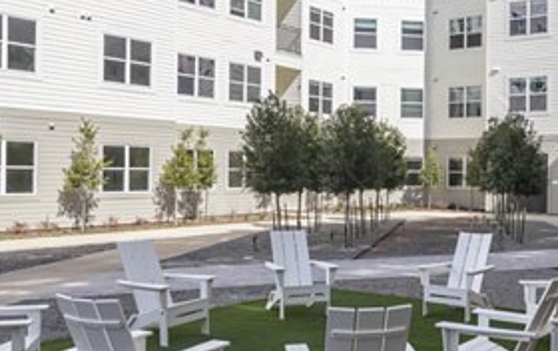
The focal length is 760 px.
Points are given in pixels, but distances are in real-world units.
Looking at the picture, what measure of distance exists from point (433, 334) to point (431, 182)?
2507 cm

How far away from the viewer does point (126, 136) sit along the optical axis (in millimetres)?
24461

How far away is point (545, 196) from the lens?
97.5 ft

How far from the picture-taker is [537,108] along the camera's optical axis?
1155 inches

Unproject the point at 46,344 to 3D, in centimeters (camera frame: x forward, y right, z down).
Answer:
(836, -234, 172)

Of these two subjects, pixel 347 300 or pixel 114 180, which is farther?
pixel 114 180

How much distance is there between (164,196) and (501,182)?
12.0 metres

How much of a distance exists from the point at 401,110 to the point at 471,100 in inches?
129

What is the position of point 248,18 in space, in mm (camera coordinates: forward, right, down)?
(28755, -1108, -5899)

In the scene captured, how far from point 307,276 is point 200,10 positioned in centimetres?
1851

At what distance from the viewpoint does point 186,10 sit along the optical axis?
26.5 metres

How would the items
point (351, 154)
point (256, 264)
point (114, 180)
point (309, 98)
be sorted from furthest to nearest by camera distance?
point (309, 98), point (114, 180), point (351, 154), point (256, 264)

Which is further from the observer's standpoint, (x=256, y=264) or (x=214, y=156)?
(x=214, y=156)

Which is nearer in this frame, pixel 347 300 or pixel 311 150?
pixel 347 300

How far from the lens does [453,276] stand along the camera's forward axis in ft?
32.4

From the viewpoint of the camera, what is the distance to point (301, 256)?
406 inches

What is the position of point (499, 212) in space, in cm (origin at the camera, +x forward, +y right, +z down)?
(2042, 611, 104)

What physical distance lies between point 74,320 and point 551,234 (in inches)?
720

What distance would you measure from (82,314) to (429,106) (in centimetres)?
3053

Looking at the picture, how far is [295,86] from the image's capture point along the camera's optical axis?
31.7 metres

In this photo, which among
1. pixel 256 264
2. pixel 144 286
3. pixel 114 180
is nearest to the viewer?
pixel 144 286

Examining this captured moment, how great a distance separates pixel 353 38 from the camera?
33.9m

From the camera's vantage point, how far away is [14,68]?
21628 millimetres
